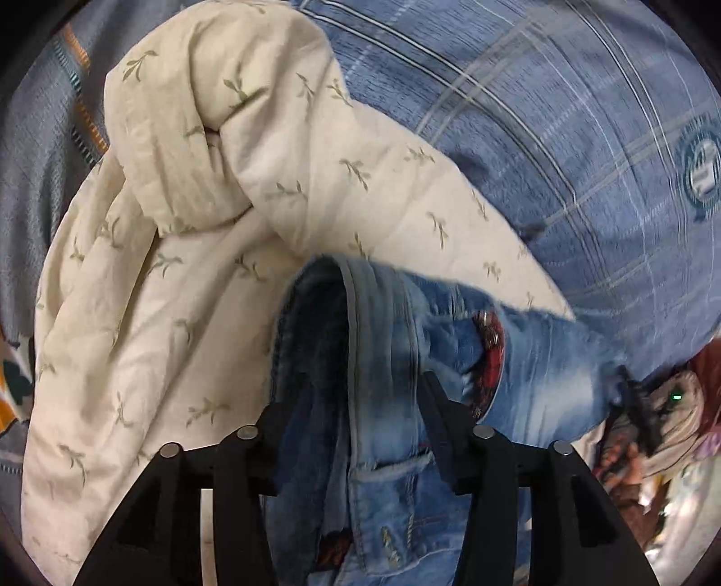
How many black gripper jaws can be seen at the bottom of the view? Two
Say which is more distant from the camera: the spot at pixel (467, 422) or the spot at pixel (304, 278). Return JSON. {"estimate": "spot at pixel (304, 278)"}
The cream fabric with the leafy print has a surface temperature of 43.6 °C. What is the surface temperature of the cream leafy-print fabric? 43.6 °C
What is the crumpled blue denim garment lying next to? It is lying next to the cream fabric with a small leafy sprig print.
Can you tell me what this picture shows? A two-jawed black gripper is reaching toward a crumpled piece of blue denim clothing, with cream leaf-patterned fabric and more denim-look cloth around it.
